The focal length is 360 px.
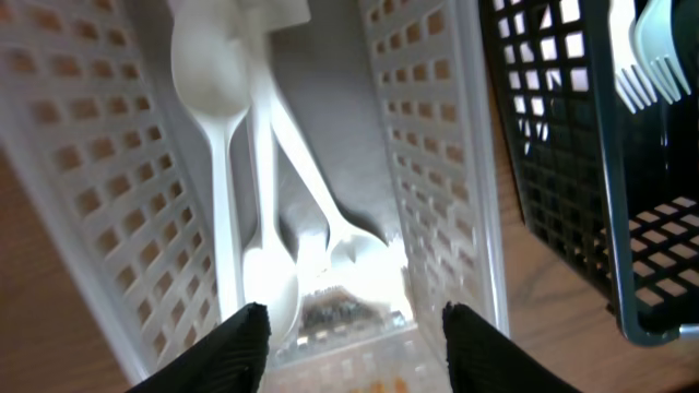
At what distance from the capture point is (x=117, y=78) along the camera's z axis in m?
0.139

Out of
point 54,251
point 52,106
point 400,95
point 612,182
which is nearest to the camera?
point 52,106

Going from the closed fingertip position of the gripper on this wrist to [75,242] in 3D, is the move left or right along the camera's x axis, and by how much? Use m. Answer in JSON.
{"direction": "left", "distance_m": 0.076}

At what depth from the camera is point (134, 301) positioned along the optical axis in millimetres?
115

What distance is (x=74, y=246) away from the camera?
0.321 feet

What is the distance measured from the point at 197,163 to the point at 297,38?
0.079m

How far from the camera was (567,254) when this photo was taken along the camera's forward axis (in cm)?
17.8

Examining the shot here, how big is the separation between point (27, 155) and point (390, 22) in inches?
5.22

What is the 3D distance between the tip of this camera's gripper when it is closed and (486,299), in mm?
60

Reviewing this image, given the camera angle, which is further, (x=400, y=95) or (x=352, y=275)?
(x=352, y=275)

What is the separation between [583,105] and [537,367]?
101 mm

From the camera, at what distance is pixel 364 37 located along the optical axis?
17.5cm

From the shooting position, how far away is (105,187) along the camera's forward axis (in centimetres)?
11.5

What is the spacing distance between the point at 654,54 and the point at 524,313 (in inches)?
6.83

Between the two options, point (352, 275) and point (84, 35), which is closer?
point (84, 35)

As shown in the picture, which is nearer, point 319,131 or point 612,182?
point 612,182

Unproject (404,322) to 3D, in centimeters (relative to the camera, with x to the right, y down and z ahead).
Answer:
(3.4, 8.0, 22.7)

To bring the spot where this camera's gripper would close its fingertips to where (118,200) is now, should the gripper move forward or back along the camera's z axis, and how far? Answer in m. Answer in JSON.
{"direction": "forward", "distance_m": 0.025}

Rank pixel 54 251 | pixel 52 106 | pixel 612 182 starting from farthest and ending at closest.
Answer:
pixel 54 251
pixel 612 182
pixel 52 106

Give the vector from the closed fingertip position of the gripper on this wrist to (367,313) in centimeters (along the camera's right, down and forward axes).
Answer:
(1.1, 3.9, 12.5)

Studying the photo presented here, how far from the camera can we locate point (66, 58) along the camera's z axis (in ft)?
0.370

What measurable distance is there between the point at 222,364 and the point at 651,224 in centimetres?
23.8

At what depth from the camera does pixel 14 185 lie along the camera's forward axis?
16.8 cm

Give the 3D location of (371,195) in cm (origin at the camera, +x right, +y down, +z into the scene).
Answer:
(1.1, -0.1, 20.0)

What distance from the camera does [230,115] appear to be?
0.175 m

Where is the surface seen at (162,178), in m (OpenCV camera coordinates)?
(-0.083, -0.008, 0.154)

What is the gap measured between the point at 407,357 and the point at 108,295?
0.164 m
